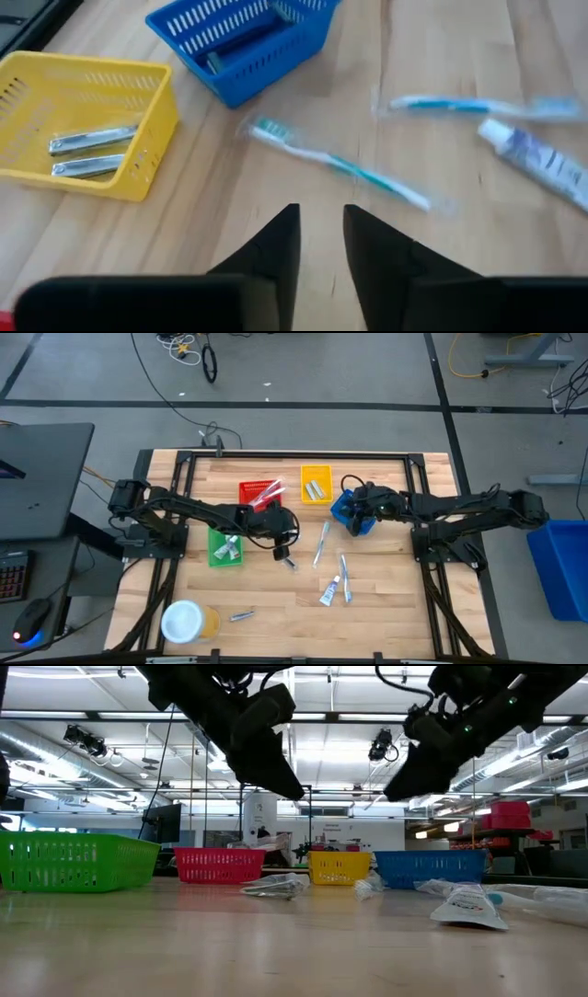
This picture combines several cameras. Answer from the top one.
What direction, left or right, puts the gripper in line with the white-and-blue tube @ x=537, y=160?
right
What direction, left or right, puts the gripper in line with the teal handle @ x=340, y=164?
right
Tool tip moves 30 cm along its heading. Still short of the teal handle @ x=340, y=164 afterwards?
nope
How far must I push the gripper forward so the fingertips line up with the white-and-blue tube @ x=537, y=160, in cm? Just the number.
12
